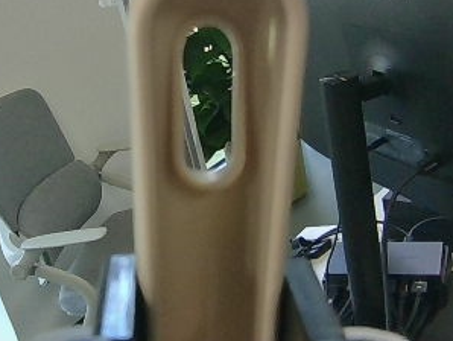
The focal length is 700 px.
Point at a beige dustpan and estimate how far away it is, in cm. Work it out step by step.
Location: (210, 229)
Edges: (136, 218), (286, 218)
Apparent span = 286 - 136 = 150 px
Real span ≈ 3.0 cm
Distance from the camera = focal length * real span / apparent span = 700 * 3.0 / 150 = 14.0 cm
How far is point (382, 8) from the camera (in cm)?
73.4
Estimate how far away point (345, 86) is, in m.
0.749
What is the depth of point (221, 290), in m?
0.147
